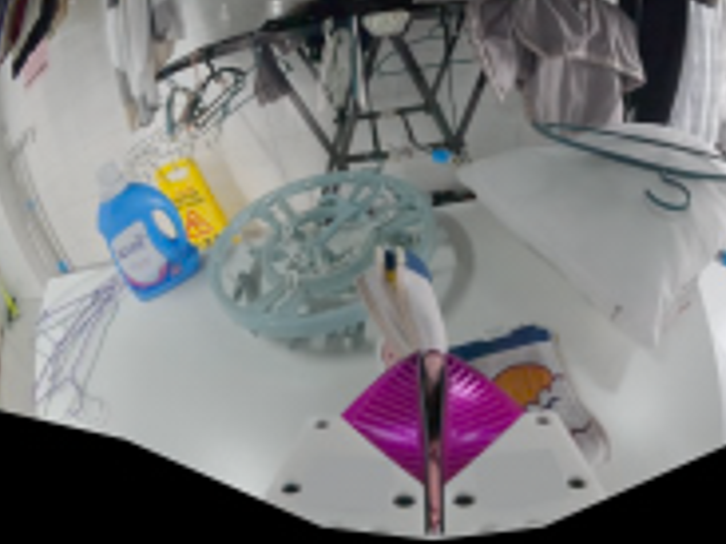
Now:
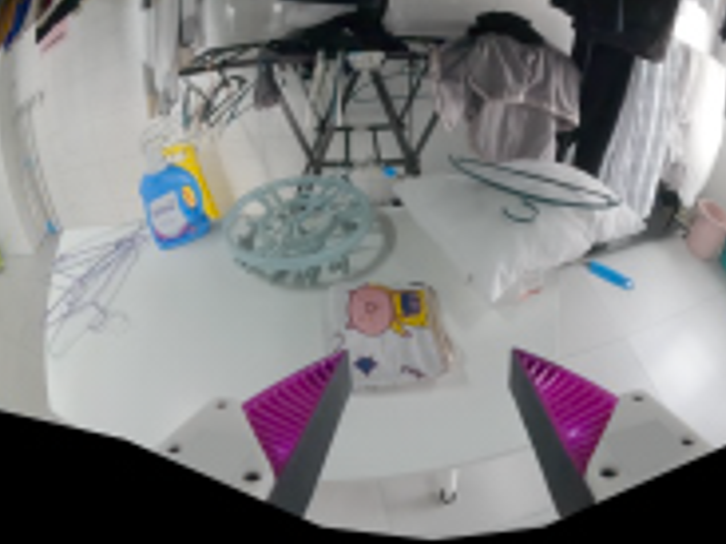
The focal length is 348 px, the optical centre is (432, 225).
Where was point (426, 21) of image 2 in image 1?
out of view
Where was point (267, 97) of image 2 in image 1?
[270, 86]
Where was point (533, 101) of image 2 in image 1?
[594, 56]
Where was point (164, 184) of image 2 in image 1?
[128, 212]
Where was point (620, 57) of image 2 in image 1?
[674, 3]
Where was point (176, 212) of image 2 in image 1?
[148, 249]
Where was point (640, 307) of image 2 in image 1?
[712, 283]
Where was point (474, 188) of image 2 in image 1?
[588, 165]
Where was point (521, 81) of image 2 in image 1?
[580, 32]
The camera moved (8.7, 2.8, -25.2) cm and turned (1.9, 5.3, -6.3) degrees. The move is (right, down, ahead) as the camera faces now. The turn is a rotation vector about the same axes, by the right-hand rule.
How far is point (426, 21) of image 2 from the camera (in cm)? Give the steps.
Match in image 1: out of view, so can't triangulate
Depth: about 152.1 cm
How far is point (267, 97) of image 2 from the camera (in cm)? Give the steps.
Match in image 1: (270, 86)
Lens distortion: too large to triangulate
Depth: about 124.2 cm
